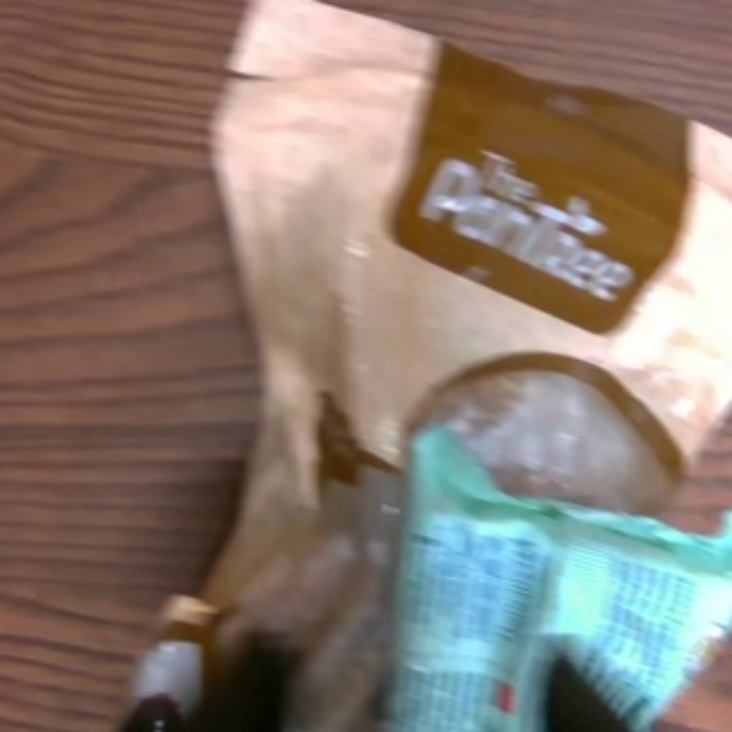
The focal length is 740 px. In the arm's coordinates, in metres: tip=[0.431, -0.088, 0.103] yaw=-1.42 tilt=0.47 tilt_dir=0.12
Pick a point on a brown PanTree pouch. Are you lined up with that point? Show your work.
Brown PanTree pouch: pixel (528, 251)
Going straight down, the gripper lands at: (393, 588)
Error right in the image ~ 0.032 m
Error up in the image ~ 0.073 m
Image right, in the arm's axes = (cos(yaw), sin(yaw)) = (cos(-1.42), sin(-1.42)) = (0.150, -0.989)
Image up, in the arm's axes = (-sin(yaw), cos(yaw)) = (0.989, 0.150)
Move = error right * image right + error up * image up = 0.032 * (0.150, -0.989) + 0.073 * (0.989, 0.150) = (0.077, -0.021) m
New position = tip + move = (0.431, -0.088) + (0.077, -0.021) = (0.508, -0.109) m
Distance to move = sqrt(0.077**2 + (-0.021)**2) = 0.080 m
Lined up (within 0.02 m)? 0.080 >= 0.02, so no
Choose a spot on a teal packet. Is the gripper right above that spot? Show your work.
Teal packet: pixel (539, 578)
Going straight down, the gripper lands at: (393, 588)
Error right in the image ~ 0.027 m
Error up in the image ~ 0.003 m
Image right, in the arm's axes = (cos(yaw), sin(yaw)) = (cos(-1.42), sin(-1.42)) = (0.150, -0.989)
Image up, in the arm's axes = (-sin(yaw), cos(yaw)) = (0.989, 0.150)
Move = error right * image right + error up * image up = 0.027 * (0.150, -0.989) + 0.003 * (0.989, 0.150) = (0.007, -0.026) m
New position = tip + move = (0.431, -0.088) + (0.007, -0.026) = (0.438, -0.114) m
Distance to move = sqrt(0.007**2 + (-0.026)**2) = 0.027 m
Lined up (within 0.02 m)? 0.027 >= 0.02, so no
